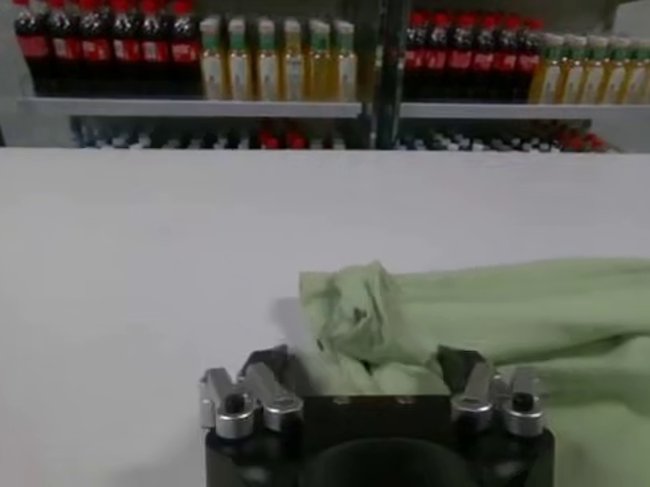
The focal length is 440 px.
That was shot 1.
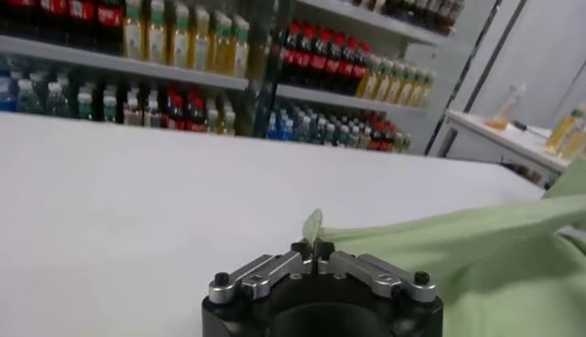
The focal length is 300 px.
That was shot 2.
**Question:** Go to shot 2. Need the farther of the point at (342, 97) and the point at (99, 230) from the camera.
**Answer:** the point at (342, 97)

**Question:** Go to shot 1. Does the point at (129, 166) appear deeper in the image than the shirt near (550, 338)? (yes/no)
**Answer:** yes

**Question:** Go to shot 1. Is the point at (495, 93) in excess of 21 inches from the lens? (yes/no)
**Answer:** yes

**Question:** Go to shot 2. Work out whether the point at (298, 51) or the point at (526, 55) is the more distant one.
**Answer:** the point at (526, 55)

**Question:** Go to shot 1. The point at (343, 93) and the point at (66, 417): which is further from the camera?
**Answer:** the point at (343, 93)

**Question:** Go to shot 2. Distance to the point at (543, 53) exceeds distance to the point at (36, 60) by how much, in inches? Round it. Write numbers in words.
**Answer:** fifty-eight inches

